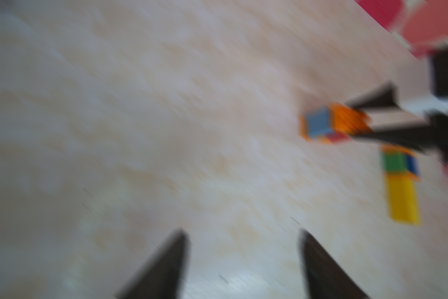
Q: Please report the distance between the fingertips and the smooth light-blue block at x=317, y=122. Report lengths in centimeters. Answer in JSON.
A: {"estimate_cm": 19.0}
